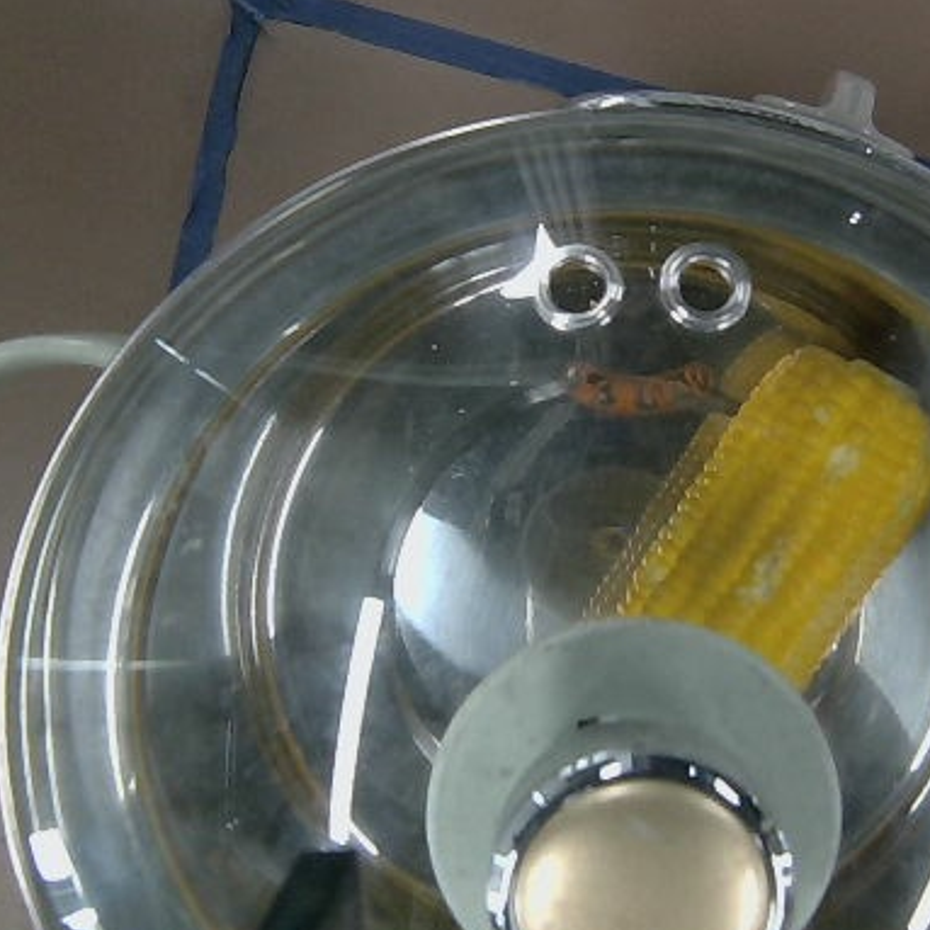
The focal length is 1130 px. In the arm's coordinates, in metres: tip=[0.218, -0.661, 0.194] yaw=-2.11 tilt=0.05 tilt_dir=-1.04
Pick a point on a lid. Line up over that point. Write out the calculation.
Lid: at (685, 377)
Spot straight below the gripper: (695, 867)
Error right in the image ≈ 0.012 m
Error up in the image ≈ 0.070 m
Image right, in the arm's axes = (cos(yaw), sin(yaw)) = (cos(-2.11), sin(-2.11)) = (-0.513, -0.858)
Image up, in the arm's axes = (-sin(yaw), cos(yaw)) = (0.858, -0.513)
Move = error right * image right + error up * image up = 0.012 * (-0.513, -0.858) + 0.070 * (0.858, -0.513) = (0.054, -0.046) m
New position = tip + move = (0.218, -0.661) + (0.054, -0.046) = (0.272, -0.707) m
Distance to move = sqrt(0.054^2 + (-0.046)^2) = 0.071 m
Already lined up (within 0.02 m)? 0.071 >= 0.02, so no
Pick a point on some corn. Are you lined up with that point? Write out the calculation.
Corn: at (792, 498)
Spot straight below the gripper: (695, 867)
Error right in the image ≈ 0.030 m
Error up in the image ≈ 0.043 m
Image right, in the arm's axes = (cos(yaw), sin(yaw)) = (cos(-2.11), sin(-2.11)) = (-0.513, -0.858)
Image up, in the arm's axes = (-sin(yaw), cos(yaw)) = (0.858, -0.513)
Move = error right * image right + error up * image up = 0.030 * (-0.513, -0.858) + 0.043 * (0.858, -0.513) = (0.022, -0.048) m
New position = tip + move = (0.218, -0.661) + (0.022, -0.048) = (0.240, -0.709) m
Distance to move = sqrt(0.022^2 + (-0.048)^2) = 0.053 m
Lined up (within 0.02 m)? 0.053 >= 0.02, so no
